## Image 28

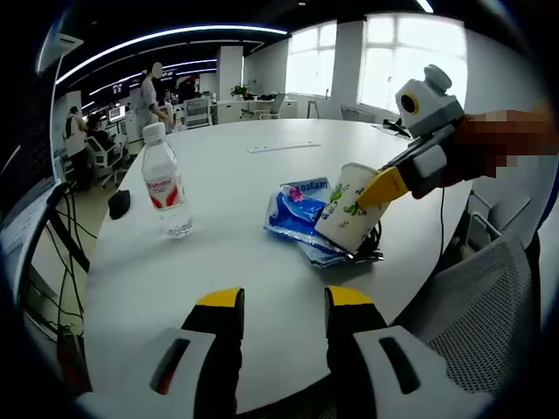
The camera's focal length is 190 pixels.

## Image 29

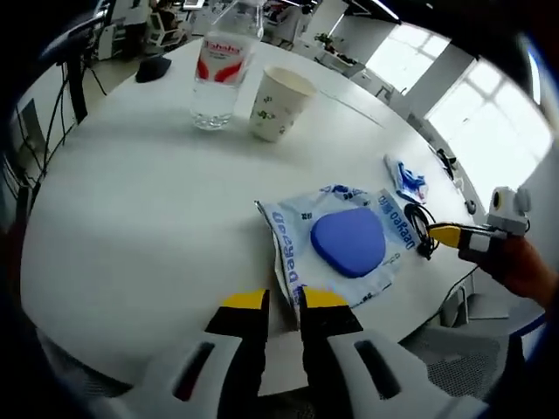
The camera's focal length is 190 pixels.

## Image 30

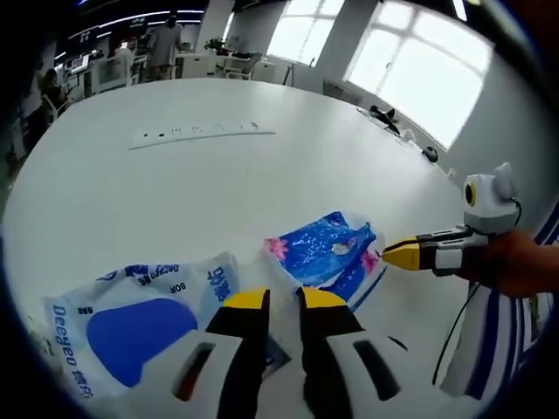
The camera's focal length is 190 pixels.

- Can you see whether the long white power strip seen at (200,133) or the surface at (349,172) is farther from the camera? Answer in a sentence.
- It's the surface at (349,172).
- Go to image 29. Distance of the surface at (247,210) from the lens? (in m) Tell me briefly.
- Estimated at 0.161 m.
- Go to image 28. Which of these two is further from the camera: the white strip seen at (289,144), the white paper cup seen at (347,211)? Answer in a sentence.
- The farther one is the white strip.
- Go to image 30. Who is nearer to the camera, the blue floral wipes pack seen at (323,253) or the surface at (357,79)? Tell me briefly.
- The blue floral wipes pack seen at (323,253).
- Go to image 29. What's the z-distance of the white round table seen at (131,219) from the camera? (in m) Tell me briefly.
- Maybe 0.111 m.
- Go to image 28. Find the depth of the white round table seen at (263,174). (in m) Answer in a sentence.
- I'd say 0.448 m.
